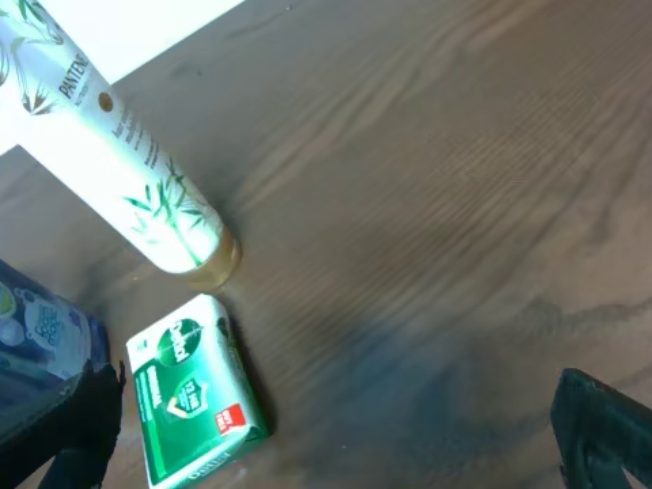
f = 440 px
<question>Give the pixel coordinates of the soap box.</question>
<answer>(192,394)</answer>
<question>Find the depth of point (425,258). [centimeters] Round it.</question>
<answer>25 centimetres.</answer>
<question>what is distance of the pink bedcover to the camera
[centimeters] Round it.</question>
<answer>Not visible.</answer>
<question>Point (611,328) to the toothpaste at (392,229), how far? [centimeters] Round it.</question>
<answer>No toothpaste in view.</answer>
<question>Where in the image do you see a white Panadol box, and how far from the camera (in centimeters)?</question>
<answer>White Panadol box not found.</answer>
